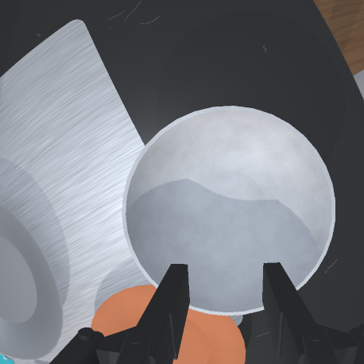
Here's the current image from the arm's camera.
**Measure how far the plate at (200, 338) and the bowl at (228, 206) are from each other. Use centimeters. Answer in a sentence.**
The real-world distance between the plate at (200, 338) and the bowl at (228, 206) is approximately 13.5cm.

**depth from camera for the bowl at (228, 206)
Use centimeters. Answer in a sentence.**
Relative to the camera, the bowl at (228, 206) sits at a depth of 24.3cm.

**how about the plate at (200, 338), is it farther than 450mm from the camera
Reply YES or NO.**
NO

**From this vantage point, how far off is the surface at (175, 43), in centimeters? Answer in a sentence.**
The surface at (175, 43) has a depth from the camera of 24.1cm.

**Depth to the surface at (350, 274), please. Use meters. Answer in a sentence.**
The distance between the lens and the surface at (350, 274) is 0.239m.

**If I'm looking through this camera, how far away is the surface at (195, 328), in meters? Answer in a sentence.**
Measured from the camera, the surface at (195, 328) is 0.258m away.

